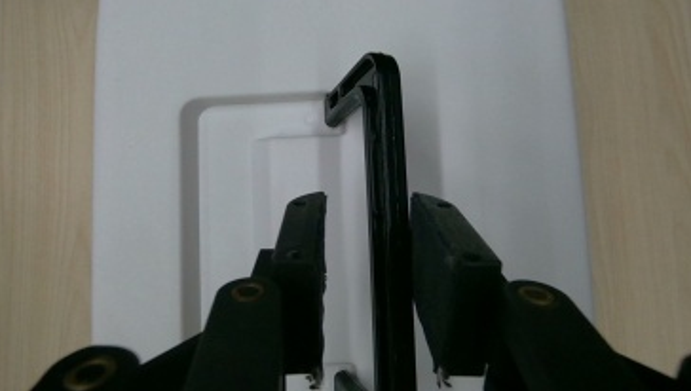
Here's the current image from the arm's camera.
Prompt: Let me check the distance from the handle at (x=390, y=243) to pixel (x=281, y=173). (Unit: mm) Return JSON.
Response: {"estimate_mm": 67}

Prompt: Guess how far pixel (x=194, y=312) is from the lens. (Unit: mm) Return JSON.
Response: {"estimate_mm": 139}

Prompt: What's the depth to the handle at (x=390, y=243)? (Unit: mm) Return JSON.
Response: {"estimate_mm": 96}

Prompt: Figure out whether pixel (x=386, y=338) or pixel (x=150, y=190) is nearer the camera. Return JSON.
Response: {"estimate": "pixel (x=386, y=338)"}

Prompt: Report the depth value at pixel (x=105, y=287). (Unit: mm) Return JSON.
Response: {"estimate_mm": 140}

Prompt: Please verify whether the lens is less than 200 millimeters from pixel (x=621, y=84). Return JSON.
Response: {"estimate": false}

Prompt: camera to pixel (x=281, y=173) distance pls
(Unit: mm) Return JSON.
Response: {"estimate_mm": 151}

